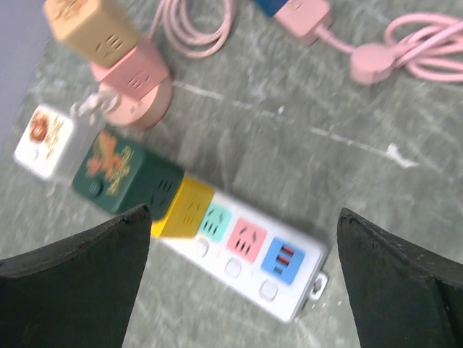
As a shutter curtain closes across the frame starting from the left, which is hidden last, the plug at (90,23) or the yellow cube adapter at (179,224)? The yellow cube adapter
Want the plug farther from the image centre? Push it from which side, left or right? Right
Which way would you flick the white power strip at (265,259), right or left from the camera's view, to shrink its gap to the yellow cube adapter? Left
If you spun the picture half a turn, which of the plug or the white power strip would sit higher in the frame? The white power strip
